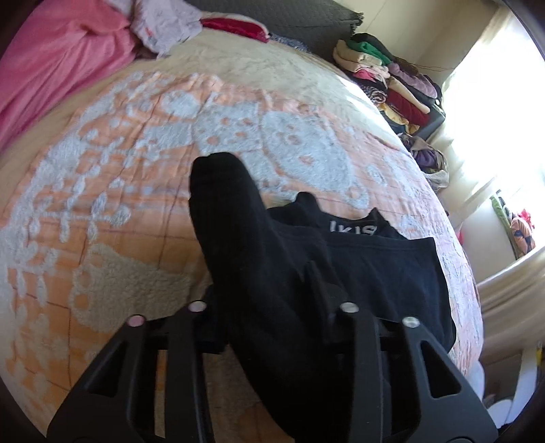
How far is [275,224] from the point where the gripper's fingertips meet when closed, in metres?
0.074

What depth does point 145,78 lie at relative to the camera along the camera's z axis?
29.9 centimetres

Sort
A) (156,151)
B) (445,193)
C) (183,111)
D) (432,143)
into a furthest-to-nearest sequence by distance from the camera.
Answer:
(432,143), (445,193), (183,111), (156,151)

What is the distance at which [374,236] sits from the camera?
0.263m

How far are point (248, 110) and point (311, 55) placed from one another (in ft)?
4.567

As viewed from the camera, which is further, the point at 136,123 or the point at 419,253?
the point at 419,253

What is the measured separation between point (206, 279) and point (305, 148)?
0.882 ft

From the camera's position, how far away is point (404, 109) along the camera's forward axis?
50.74 inches

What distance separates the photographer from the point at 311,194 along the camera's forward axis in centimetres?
23.8

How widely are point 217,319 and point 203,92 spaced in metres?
0.370

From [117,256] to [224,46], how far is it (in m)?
0.879

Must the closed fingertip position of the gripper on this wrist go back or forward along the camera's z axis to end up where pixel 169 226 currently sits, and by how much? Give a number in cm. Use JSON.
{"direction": "forward", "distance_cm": 4.5}

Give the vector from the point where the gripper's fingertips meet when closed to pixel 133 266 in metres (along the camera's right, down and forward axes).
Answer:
(-0.114, 0.006, 0.012)

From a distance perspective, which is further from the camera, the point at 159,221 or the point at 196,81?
the point at 196,81

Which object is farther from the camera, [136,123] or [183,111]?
[183,111]

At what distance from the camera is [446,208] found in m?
1.229

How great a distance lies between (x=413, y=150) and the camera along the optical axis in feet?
4.119

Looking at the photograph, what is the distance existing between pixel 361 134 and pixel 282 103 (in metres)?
0.264

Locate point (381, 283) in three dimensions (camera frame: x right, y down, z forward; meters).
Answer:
(0.129, 0.078, 0.216)

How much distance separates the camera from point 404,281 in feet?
0.775

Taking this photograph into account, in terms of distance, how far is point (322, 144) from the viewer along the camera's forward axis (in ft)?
1.231

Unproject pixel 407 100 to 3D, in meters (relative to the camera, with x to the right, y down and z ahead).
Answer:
(1.092, -0.938, 1.234)

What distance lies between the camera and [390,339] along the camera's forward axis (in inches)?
2.38

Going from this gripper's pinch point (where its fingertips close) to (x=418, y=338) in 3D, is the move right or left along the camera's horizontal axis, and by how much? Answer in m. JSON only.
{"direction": "right", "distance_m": 0.052}

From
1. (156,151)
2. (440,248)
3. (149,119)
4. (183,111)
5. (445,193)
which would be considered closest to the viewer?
(156,151)

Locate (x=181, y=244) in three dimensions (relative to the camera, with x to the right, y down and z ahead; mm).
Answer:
(-80, 24, 173)

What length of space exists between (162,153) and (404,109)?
70.65 inches
